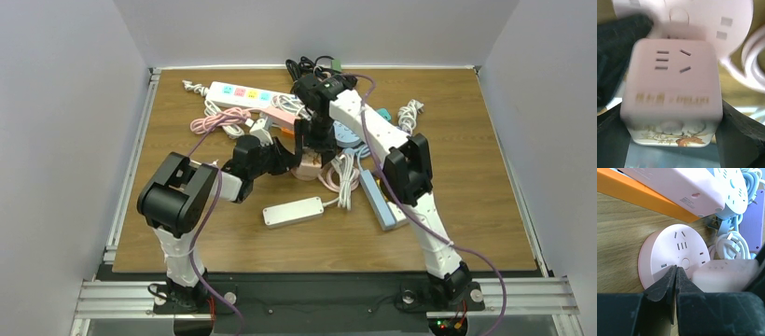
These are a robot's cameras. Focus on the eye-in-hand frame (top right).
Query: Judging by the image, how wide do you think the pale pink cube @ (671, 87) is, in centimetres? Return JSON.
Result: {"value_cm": 5.6}
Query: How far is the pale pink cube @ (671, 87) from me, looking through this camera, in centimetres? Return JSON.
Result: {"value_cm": 11.2}
